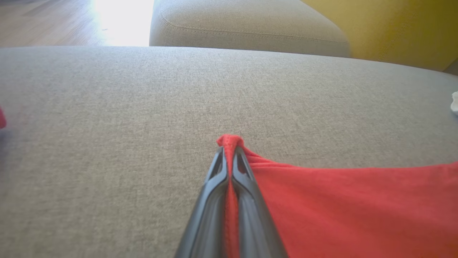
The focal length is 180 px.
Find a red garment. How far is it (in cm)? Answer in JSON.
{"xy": [373, 212], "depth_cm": 8.5}
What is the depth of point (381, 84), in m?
0.20
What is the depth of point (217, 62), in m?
0.19
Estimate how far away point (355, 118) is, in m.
0.15
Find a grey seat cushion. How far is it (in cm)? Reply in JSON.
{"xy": [272, 25], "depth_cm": 42.8}
